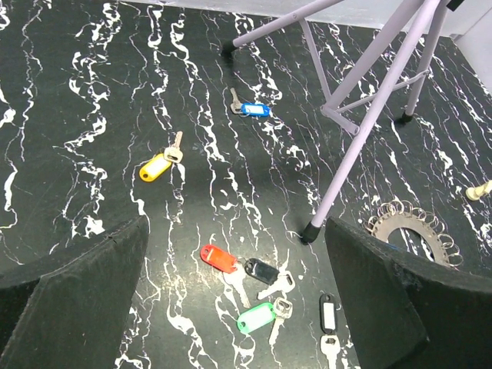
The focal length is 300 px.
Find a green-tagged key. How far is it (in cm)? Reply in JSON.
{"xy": [260, 315], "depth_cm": 35.0}
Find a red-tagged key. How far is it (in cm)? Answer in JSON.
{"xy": [212, 255], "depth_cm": 36.6}
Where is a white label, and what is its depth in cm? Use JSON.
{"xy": [328, 307], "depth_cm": 37.9}
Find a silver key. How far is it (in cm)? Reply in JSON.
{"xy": [282, 307], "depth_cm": 36.5}
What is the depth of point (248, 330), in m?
0.34
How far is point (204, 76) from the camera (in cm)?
49.2
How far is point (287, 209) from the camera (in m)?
0.43
